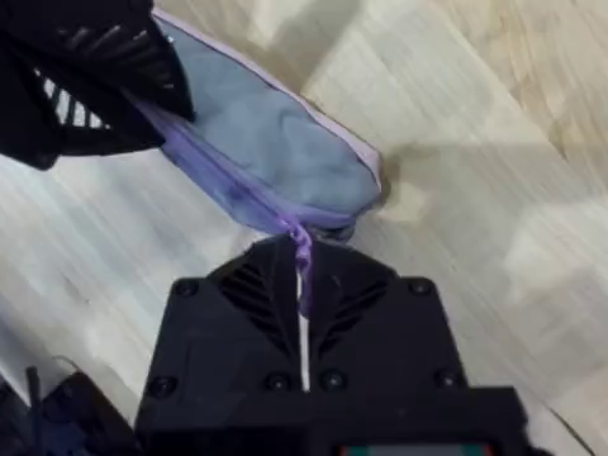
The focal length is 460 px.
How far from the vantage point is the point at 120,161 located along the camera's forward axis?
34.2 cm

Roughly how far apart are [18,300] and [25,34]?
286mm

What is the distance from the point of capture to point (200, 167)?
8.96 inches

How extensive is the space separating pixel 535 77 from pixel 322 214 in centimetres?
16.6

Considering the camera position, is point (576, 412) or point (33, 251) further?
point (33, 251)

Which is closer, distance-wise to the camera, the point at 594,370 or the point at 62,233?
the point at 594,370

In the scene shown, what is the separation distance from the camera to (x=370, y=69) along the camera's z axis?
0.972 ft

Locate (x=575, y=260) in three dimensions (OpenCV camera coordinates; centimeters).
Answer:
(17.2, 2.0, 29.4)

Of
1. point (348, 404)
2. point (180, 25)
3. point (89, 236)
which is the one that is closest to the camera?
point (348, 404)

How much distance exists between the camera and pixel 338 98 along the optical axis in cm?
30.3

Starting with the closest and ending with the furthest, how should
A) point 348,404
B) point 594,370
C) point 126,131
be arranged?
1. point 348,404
2. point 126,131
3. point 594,370

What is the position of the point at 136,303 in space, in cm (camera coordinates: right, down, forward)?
(-13.1, 5.9, 36.2)

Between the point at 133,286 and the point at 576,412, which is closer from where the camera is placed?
the point at 576,412

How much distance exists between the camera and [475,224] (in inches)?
11.89

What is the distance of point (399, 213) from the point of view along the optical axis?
310mm

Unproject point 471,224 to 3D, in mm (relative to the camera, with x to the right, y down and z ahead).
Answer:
(109, -2, 302)

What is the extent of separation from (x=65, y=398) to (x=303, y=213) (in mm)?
292

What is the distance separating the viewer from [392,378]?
11.3 centimetres

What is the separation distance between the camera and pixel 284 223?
21.7 cm

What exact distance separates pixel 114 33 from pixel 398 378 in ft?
0.538

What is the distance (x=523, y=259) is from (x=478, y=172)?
0.063 metres

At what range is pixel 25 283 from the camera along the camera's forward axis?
1.240 ft

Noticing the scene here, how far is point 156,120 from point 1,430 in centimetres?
177.2
